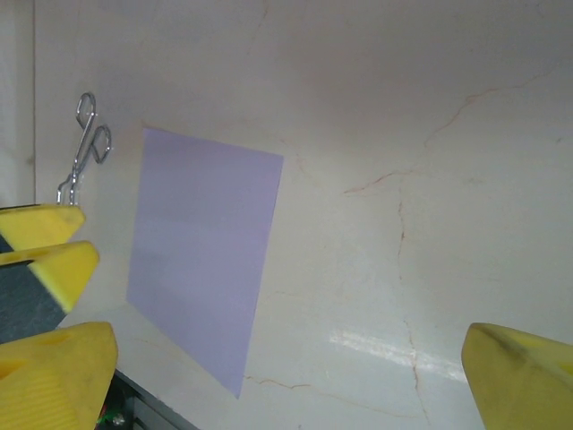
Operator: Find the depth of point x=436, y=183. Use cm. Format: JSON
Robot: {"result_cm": 18.2}
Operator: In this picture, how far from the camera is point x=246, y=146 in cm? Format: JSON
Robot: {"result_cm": 27.1}
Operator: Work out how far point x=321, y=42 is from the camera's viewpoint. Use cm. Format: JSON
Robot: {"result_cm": 22.5}
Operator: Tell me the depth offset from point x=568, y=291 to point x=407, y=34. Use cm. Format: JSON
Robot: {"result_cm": 4.2}
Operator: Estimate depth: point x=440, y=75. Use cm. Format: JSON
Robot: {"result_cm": 17.9}
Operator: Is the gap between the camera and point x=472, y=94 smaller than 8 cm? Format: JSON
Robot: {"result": false}
